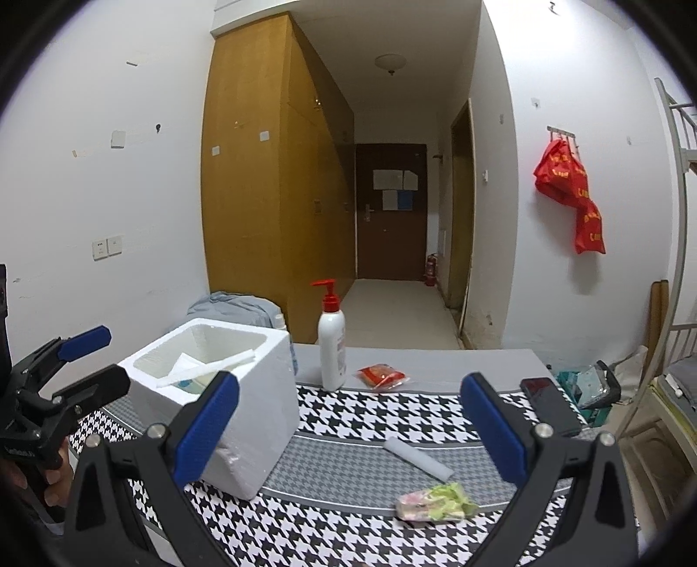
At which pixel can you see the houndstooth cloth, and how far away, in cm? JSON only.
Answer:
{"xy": [391, 410], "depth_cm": 41.2}

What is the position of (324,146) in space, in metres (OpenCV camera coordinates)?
(-0.218, -1.340, 2.103)

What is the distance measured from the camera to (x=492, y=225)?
1469 mm

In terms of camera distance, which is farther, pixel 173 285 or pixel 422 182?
pixel 422 182

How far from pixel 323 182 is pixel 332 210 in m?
0.396

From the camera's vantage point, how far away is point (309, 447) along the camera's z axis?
13.21 inches

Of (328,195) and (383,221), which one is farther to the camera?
(383,221)

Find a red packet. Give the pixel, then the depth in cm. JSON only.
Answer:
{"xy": [380, 376], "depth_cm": 46.7}

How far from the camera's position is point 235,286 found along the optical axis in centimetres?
161.8

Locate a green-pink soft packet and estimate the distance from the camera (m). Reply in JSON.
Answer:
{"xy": [436, 506], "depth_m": 0.210}

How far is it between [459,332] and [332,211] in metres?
1.649

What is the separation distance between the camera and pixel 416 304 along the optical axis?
301.9 centimetres

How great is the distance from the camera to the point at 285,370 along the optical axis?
1.082 ft

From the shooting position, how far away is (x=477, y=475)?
0.862ft

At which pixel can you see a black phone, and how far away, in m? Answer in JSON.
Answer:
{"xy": [548, 405], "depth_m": 0.344}

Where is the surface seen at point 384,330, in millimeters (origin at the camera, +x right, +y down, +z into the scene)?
(321, 308, 2415)

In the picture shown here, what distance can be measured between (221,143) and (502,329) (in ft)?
6.591

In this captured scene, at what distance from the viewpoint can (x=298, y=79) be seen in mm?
1351

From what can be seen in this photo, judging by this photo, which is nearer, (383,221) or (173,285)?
(173,285)

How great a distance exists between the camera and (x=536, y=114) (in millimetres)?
873

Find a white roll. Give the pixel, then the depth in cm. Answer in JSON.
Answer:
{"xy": [417, 458], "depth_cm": 29.9}

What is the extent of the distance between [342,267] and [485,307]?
1877mm
